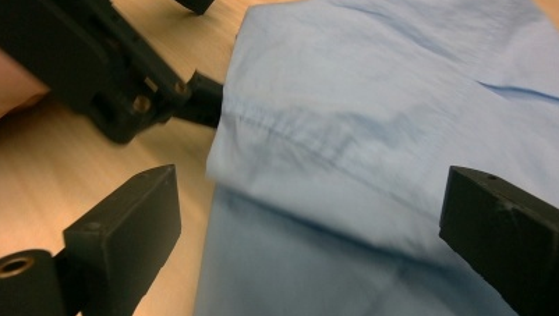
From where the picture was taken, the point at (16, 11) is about 10.0 centimetres away.
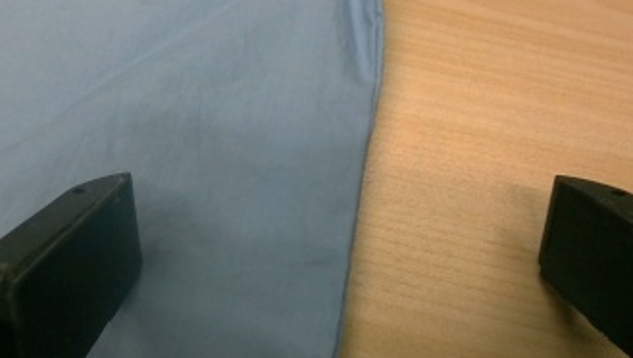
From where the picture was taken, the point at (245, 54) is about 12.3 centimetres away.
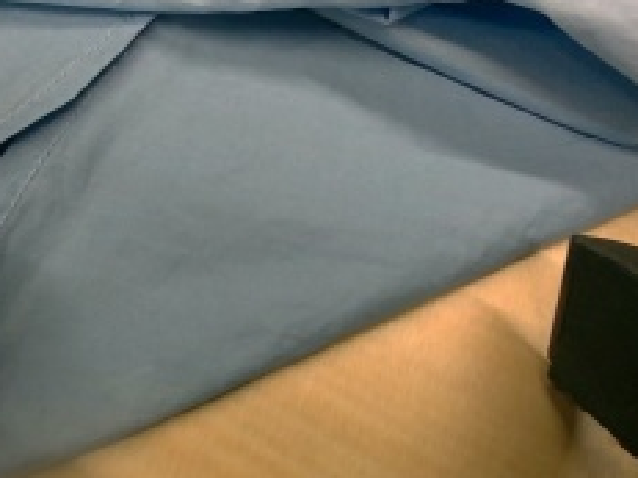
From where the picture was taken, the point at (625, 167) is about 10.6 centimetres away.
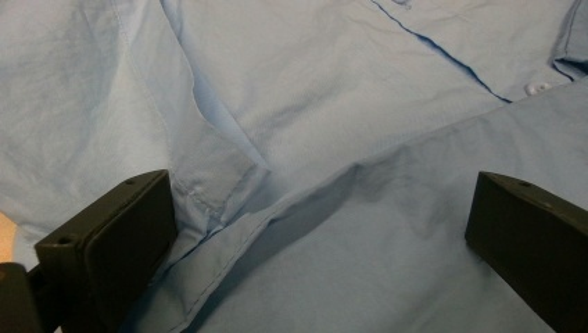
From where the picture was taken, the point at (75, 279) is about 5.7 centimetres away.
